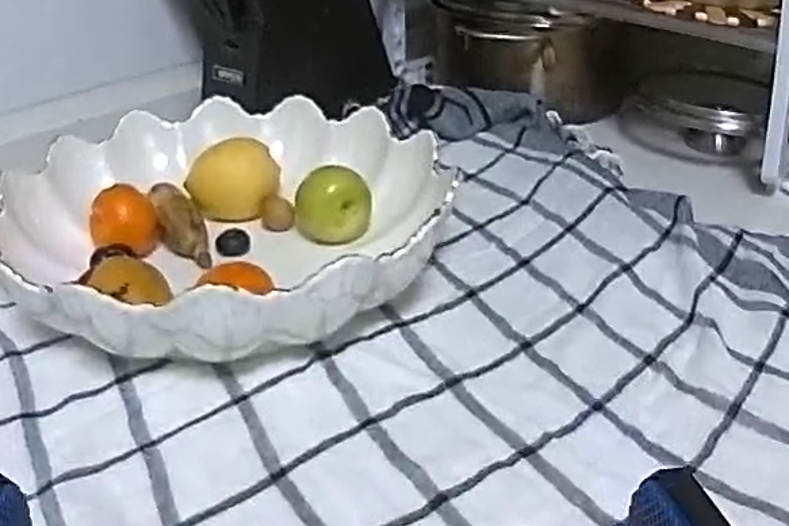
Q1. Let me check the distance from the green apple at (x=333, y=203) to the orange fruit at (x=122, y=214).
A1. 132 mm

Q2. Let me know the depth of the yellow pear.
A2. 552 mm

